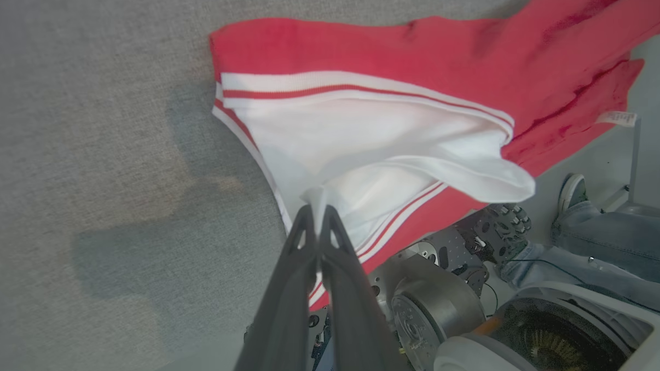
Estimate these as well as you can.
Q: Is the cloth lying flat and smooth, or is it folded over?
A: It is folded over on itself, with some creases.
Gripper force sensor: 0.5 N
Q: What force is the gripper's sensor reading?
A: The gripper's force sensor reads 0.5 N.
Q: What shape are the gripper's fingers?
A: Long and tapering to narrow tips
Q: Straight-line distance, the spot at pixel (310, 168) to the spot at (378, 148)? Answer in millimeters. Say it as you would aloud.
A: forty-five millimetres
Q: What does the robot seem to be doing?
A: Handling or folding a garment
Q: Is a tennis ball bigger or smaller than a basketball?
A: A tennis ball is smaller than a basketball.
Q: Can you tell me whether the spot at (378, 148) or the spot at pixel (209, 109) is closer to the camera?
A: the spot at pixel (209, 109)
